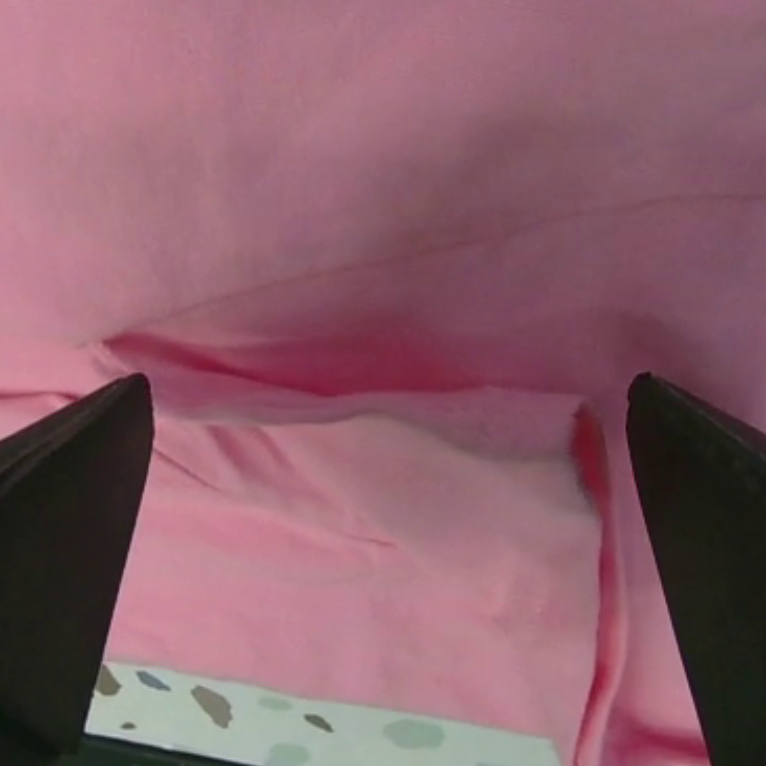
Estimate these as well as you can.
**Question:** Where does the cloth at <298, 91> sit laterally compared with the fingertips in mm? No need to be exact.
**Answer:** left by 17 mm

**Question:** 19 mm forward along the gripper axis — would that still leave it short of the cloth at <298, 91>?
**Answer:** yes

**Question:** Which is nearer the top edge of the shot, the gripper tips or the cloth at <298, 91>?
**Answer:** the cloth at <298, 91>

